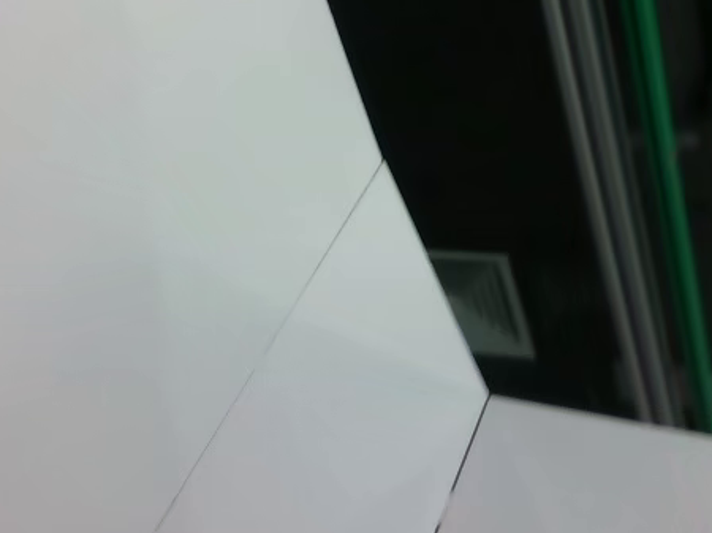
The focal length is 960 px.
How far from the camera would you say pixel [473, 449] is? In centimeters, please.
122.5 cm or so.
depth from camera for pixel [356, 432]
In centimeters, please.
About 100.8 cm.
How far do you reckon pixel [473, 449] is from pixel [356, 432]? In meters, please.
That's roughly 0.269 m.
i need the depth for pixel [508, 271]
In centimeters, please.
Pixel [508, 271] sits about 328.4 cm away.
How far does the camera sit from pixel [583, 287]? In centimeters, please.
317.2 cm or so.
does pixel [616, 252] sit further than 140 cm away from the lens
yes
